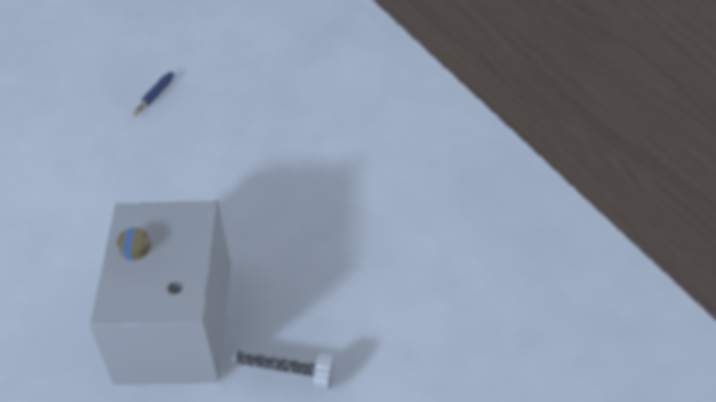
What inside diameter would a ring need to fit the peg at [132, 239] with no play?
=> 0.017 metres.
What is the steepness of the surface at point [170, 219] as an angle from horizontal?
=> 0 deg.
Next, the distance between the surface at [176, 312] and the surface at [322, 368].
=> 0.083 metres.
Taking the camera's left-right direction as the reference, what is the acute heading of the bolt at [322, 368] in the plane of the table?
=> 12 deg.
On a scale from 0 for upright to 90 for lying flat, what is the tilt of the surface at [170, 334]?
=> 1 deg.
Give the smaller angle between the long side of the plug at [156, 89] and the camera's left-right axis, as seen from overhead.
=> 63 deg.
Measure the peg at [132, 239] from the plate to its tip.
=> 0.007 metres.
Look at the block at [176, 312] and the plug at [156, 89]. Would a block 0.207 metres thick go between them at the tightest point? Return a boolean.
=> False
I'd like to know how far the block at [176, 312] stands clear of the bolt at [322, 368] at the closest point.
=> 0.009 metres.
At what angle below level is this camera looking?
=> 48 deg.
